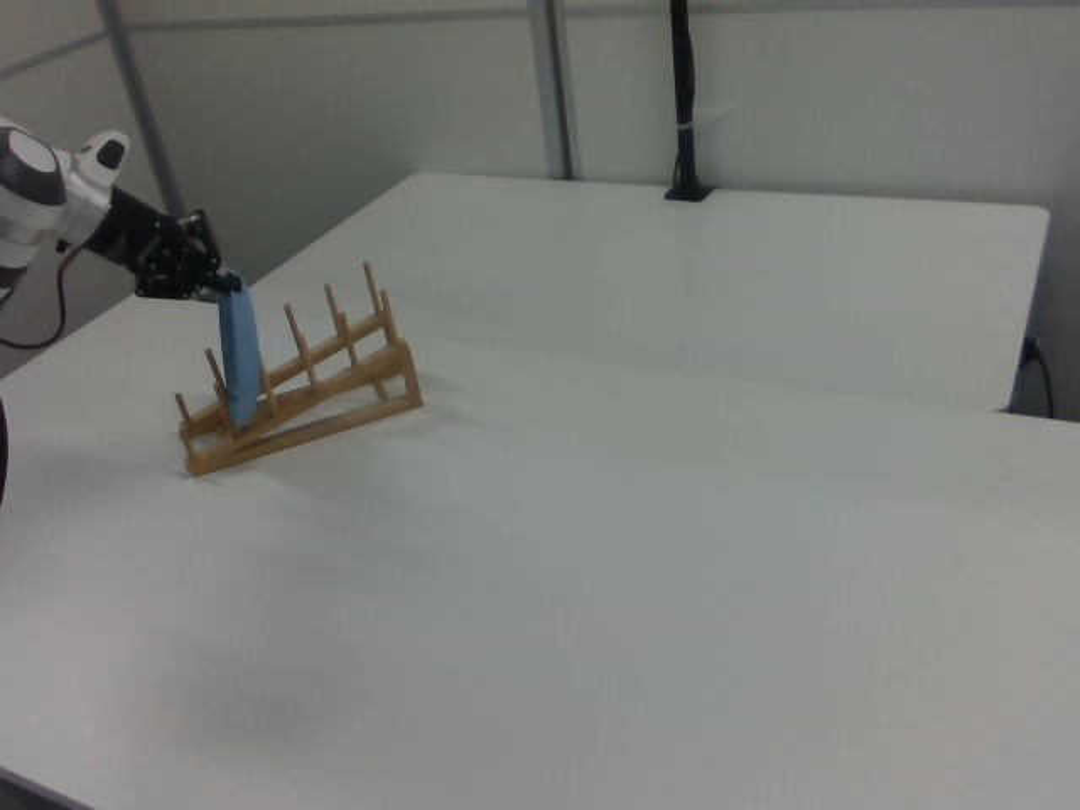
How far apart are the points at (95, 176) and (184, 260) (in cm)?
13.4
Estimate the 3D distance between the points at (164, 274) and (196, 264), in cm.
3.8
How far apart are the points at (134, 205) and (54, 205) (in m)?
0.147
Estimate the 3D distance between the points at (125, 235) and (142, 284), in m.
0.097
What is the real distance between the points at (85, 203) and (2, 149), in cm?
12.2
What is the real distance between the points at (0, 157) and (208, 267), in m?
0.278
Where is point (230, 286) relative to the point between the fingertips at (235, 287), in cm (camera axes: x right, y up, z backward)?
-0.1, 0.0, 1.7
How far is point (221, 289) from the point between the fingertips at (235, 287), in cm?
2.1
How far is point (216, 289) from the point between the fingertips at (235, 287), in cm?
2.5
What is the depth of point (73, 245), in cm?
108.4
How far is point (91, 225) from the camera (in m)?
1.070
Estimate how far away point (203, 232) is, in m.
1.147
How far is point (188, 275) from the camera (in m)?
1.181
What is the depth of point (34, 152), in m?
0.978
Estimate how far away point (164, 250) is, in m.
1.142
